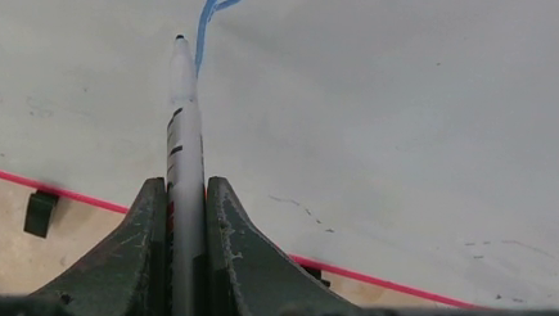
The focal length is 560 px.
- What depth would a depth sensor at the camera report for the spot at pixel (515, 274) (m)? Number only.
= 0.309
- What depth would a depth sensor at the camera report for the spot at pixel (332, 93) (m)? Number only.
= 0.218
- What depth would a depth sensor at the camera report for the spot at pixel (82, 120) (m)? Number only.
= 0.246
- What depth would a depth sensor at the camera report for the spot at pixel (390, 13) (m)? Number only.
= 0.186
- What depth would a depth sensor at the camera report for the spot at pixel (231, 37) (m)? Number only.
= 0.201
